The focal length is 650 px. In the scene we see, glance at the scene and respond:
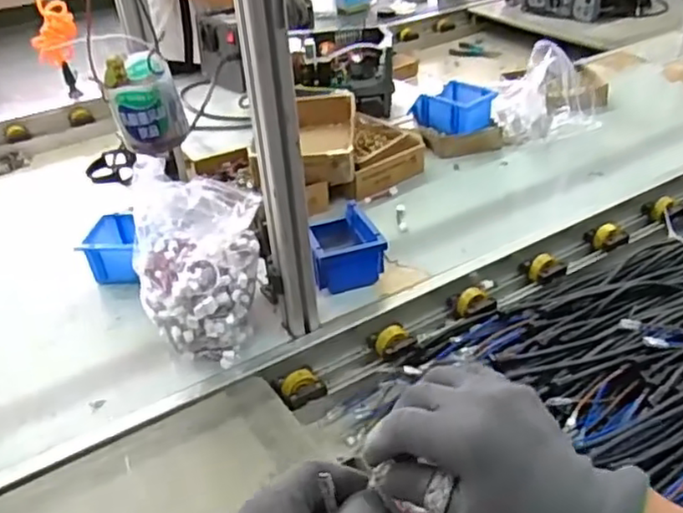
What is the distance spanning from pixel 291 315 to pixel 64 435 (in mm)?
305

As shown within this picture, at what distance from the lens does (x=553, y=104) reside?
138.3 centimetres

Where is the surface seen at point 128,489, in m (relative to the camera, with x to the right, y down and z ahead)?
(-0.230, 0.252, 0.691)

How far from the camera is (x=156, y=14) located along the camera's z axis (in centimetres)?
168.4

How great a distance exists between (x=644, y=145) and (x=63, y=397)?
1135 mm

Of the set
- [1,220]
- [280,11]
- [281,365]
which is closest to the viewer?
[280,11]

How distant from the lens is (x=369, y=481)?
371mm

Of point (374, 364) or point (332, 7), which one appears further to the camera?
point (332, 7)

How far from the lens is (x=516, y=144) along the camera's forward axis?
1293 millimetres

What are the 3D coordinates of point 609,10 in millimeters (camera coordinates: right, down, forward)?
(864, -784, 2143)

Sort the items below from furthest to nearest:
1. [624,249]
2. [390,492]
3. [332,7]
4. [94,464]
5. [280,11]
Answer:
[332,7], [624,249], [94,464], [280,11], [390,492]

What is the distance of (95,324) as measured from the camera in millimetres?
946

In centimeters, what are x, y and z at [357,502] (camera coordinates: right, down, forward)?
(0.9, 13.7, 35.3)

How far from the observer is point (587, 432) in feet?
2.529

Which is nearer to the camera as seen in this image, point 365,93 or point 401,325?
point 401,325

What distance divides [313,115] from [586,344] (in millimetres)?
681

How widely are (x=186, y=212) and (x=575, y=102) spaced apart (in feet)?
2.839

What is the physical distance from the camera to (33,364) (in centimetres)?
86.4

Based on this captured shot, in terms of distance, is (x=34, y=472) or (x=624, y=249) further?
(x=624, y=249)

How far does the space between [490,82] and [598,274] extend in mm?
962

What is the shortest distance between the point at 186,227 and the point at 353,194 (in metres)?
0.396

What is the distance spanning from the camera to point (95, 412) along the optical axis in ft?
2.569

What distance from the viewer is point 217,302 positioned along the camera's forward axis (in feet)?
2.621
